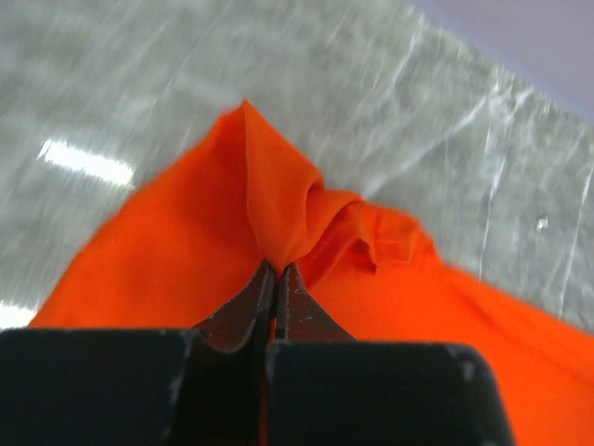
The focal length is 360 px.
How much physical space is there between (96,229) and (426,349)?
189mm

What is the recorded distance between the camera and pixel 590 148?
297 millimetres

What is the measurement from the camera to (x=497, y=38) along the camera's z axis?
9.40 inches

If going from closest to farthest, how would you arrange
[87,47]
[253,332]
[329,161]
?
[253,332] < [87,47] < [329,161]

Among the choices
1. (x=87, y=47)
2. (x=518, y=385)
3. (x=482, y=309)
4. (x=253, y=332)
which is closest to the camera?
(x=253, y=332)

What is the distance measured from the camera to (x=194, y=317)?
19.8 cm

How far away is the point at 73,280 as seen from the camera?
17.9 cm

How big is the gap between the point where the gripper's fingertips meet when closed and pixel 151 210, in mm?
83

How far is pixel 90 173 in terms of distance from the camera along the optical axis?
0.590 ft

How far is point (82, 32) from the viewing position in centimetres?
17.2

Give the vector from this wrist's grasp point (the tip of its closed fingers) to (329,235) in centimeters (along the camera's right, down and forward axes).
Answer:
(2.6, -1.2, 6.2)

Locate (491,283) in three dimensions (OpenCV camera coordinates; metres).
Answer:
(0.150, 0.045, 0.277)

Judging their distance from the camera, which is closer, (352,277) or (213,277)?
(213,277)

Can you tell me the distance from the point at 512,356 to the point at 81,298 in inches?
11.99

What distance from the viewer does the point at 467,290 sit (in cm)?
26.1

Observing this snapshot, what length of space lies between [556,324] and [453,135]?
182 mm

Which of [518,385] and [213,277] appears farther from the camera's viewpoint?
[518,385]

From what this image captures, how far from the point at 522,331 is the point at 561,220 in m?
0.10

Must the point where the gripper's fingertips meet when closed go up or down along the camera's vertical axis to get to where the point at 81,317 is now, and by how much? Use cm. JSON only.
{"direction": "down", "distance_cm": 2.8}

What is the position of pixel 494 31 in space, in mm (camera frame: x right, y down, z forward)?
(129, -126, 234)

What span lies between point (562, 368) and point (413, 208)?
7.93 inches

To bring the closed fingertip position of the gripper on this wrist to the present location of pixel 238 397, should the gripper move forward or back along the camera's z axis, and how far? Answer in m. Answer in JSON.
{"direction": "back", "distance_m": 0.094}

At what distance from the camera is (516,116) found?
0.876 feet

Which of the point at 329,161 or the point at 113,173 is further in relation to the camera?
the point at 329,161

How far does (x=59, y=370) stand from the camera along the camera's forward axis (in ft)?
0.10

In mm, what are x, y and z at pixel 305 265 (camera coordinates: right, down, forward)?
(6, 23, 214)
